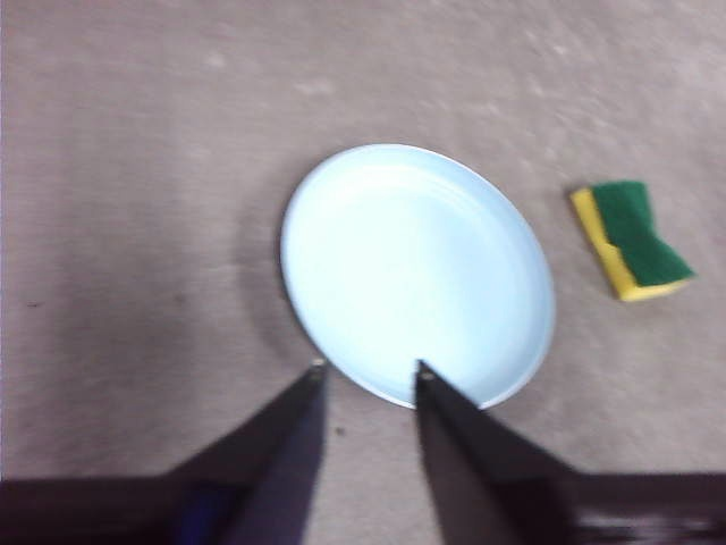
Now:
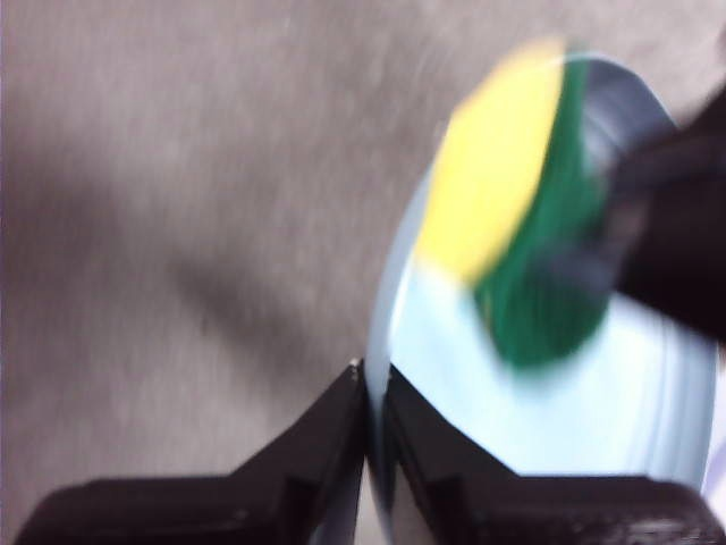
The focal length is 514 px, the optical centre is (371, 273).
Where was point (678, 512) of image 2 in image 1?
on the gripper
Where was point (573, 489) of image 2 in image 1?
on the gripper
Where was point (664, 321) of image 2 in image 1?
out of view
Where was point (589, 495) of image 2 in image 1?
on the gripper
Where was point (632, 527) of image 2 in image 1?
on the gripper
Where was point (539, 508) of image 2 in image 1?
on the gripper
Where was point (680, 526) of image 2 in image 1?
on the gripper
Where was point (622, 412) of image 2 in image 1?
out of view
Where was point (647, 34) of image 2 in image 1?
out of view
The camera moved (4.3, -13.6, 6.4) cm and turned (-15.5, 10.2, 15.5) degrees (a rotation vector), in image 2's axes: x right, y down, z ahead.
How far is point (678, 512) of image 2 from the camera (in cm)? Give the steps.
Match in image 1: it moves with the camera, so can't triangulate
Estimated depth ≈ 5.3 cm
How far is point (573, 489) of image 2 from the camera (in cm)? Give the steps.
Match in image 1: it moves with the camera, so can't triangulate
Estimated depth ≈ 5.6 cm
